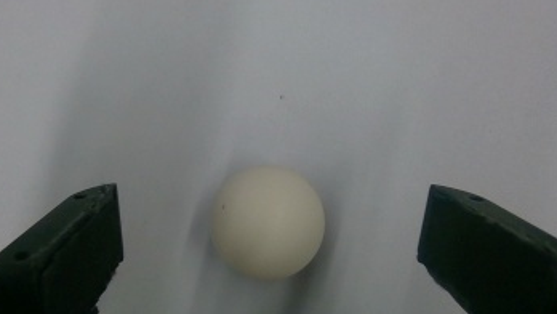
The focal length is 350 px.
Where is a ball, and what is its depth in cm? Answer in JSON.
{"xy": [266, 221], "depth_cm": 10.4}
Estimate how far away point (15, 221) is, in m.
0.155
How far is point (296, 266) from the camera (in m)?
0.111
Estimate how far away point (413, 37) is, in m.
0.139
